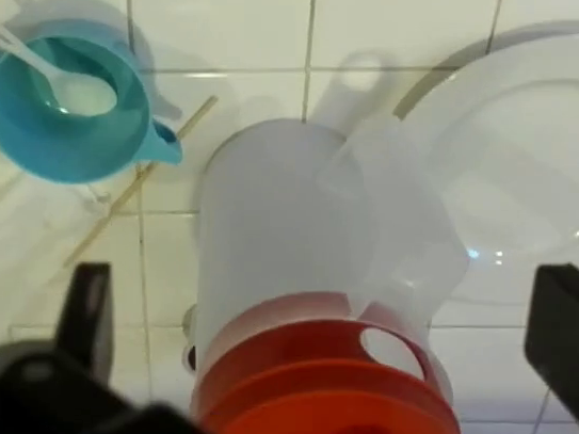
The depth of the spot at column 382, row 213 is 38 centimeters.
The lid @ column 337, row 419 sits 34 centimeters from the camera.
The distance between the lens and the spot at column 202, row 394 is 37 centimeters.
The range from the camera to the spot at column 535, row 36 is 51 centimeters.
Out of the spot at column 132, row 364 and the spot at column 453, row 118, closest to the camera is the spot at column 453, row 118.
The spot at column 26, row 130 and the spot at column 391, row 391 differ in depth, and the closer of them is the spot at column 391, row 391.
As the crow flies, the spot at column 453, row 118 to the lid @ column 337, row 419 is 25 centimeters.
